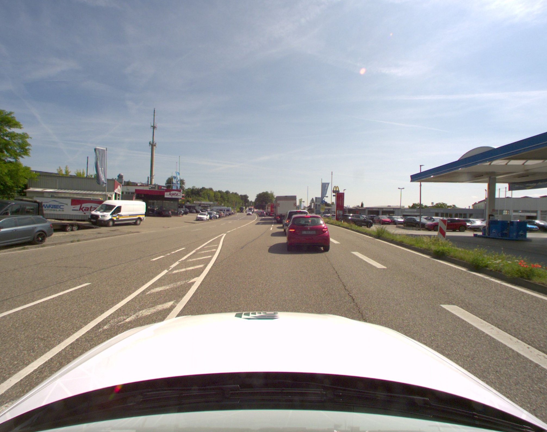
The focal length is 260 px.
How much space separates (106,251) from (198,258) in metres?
4.86

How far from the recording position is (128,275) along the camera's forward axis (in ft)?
20.8

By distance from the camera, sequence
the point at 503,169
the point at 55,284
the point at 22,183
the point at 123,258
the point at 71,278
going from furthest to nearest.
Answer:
the point at 22,183 > the point at 503,169 > the point at 123,258 > the point at 71,278 > the point at 55,284

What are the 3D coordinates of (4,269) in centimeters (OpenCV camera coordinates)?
(-790, 156, 711)

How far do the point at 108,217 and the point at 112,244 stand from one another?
11.7m

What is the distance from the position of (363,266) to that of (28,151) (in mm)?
34893

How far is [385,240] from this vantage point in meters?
14.7

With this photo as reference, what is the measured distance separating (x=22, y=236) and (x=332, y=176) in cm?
3777

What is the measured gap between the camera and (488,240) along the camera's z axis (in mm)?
19705

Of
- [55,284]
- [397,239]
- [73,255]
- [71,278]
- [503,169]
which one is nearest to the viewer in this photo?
[55,284]

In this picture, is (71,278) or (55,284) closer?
(55,284)

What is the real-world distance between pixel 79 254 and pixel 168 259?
14.4 feet

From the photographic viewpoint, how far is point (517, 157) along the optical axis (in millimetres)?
16603

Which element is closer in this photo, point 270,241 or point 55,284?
point 55,284

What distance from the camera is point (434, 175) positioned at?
23513mm

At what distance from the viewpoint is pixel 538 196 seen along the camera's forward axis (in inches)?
2559

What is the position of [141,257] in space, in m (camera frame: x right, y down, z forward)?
(-4.83, 1.47, 9.23)

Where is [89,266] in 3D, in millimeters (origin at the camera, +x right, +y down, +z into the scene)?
(-5534, 1495, 7493)

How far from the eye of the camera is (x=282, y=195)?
34669 millimetres

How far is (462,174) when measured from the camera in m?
23.2

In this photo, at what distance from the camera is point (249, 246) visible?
12.1 meters

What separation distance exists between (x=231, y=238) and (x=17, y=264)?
9.68 meters
